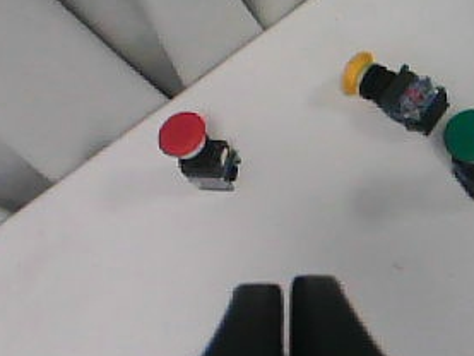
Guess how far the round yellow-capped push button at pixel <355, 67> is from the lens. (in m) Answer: ~0.653 m
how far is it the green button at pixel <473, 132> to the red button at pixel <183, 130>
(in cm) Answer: ~21.8 cm
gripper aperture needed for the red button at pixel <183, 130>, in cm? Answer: ~3.6 cm
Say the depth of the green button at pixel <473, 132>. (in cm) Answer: ~54.3 cm
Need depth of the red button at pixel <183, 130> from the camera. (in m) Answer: ~0.629 m
